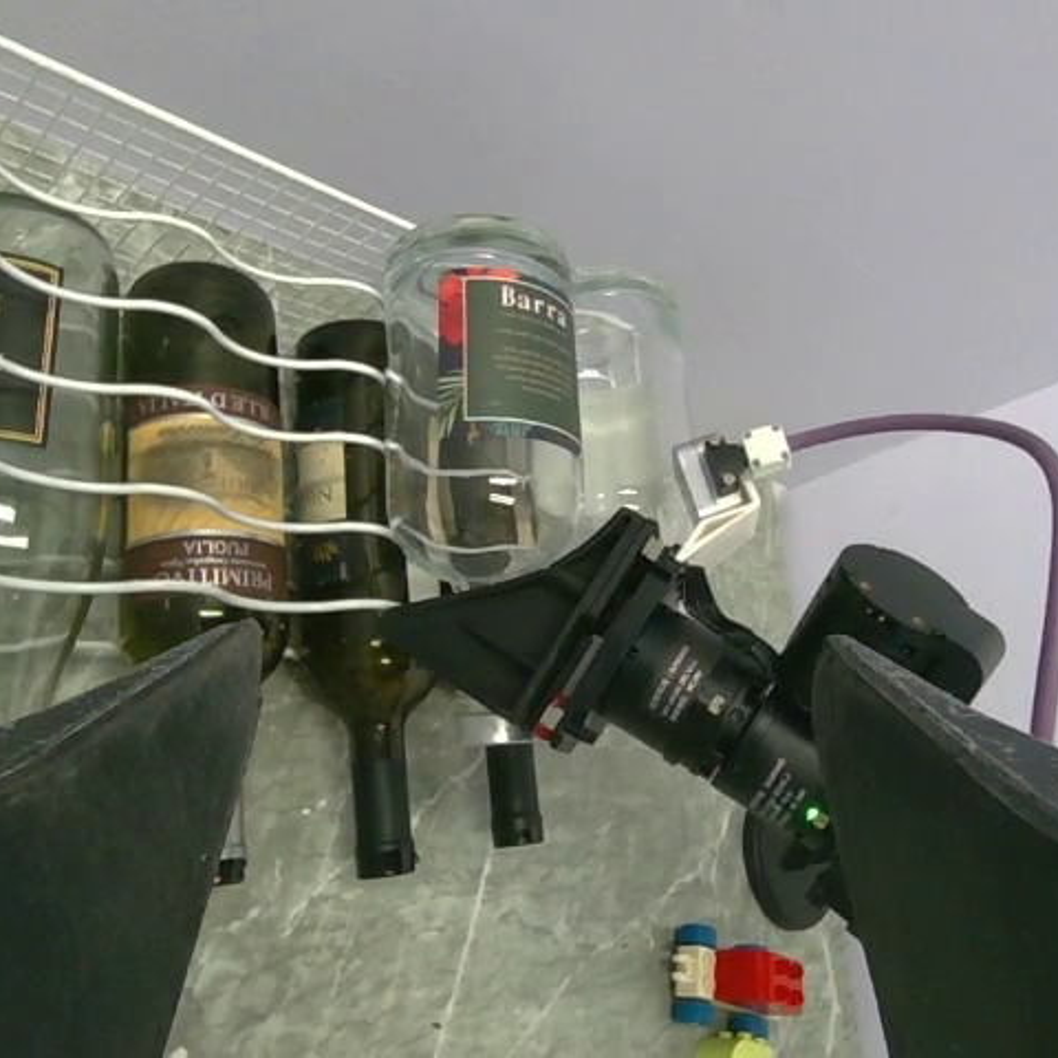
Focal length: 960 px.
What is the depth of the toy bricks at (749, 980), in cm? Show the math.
Physical span ≈ 6.1 cm
Edge pixels: (715, 980), (803, 980)
Span in the image = 803 - 715 = 88 px
Depth = focal length × physical span / span in the image = 960 × 6.1 / 88 = 66.5 cm
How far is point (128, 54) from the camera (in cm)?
46.8
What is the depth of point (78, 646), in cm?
42.3
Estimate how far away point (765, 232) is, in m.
0.628
